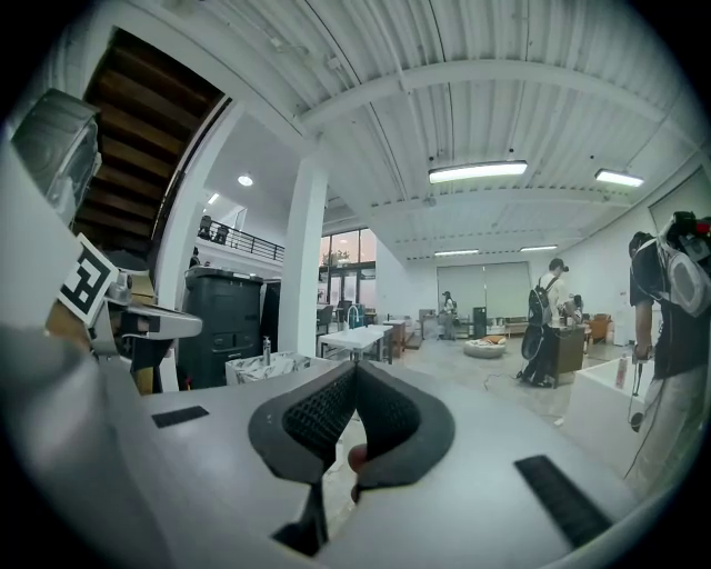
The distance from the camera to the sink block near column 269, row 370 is 0.81 m.
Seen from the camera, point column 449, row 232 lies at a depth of 3.90 m.
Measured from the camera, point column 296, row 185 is 1.53 m away.
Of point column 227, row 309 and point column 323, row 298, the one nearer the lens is point column 227, row 309.
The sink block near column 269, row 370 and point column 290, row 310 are 0.51 m apart.
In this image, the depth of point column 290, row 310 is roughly 1.25 m.
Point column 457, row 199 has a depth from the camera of 2.36 m.
